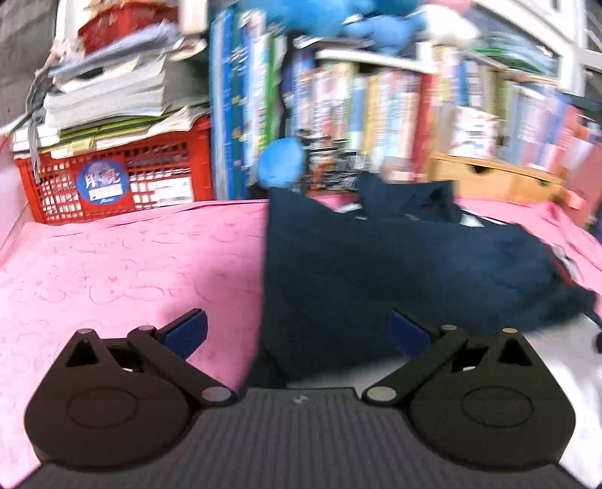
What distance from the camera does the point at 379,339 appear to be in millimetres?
194

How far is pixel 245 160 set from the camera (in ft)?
1.28

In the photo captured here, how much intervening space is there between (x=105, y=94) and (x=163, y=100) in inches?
3.22

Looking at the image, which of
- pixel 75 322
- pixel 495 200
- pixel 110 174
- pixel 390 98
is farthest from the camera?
pixel 495 200

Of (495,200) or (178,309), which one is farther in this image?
(495,200)

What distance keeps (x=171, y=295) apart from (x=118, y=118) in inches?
8.42

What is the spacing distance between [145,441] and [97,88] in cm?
36.5

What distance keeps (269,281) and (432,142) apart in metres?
0.38

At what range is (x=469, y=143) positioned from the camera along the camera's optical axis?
0.42m

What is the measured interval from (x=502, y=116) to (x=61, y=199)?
0.88 m

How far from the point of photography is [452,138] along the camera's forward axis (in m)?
0.41

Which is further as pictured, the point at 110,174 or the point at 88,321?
the point at 110,174

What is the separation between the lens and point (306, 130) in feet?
1.33

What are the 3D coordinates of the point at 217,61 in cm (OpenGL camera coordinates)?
(-10.9, 23.8, -30.0)

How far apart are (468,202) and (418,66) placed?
264 mm

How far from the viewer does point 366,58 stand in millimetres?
349

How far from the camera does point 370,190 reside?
1.155 feet

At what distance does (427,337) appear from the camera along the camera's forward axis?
0.09m

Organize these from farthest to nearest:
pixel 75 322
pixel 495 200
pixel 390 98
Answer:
pixel 495 200 > pixel 390 98 > pixel 75 322

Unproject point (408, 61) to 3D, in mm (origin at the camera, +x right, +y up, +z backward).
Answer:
(169, 285, -351)

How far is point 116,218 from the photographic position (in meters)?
0.35

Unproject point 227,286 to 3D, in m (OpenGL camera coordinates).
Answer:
(-0.071, -0.043, -0.266)

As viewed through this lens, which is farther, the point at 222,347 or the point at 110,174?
the point at 110,174
